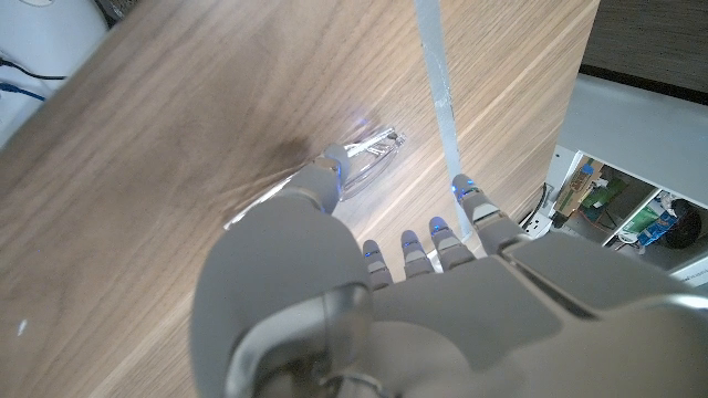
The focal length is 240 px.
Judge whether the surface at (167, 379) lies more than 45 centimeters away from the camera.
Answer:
No
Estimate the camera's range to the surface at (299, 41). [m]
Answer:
0.132 meters from the camera.
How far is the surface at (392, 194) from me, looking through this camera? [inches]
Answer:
Looks like 10.0 inches.
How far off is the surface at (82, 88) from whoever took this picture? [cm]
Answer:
Roughly 10.0 centimeters from the viewpoint.
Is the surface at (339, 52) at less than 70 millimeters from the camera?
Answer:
No
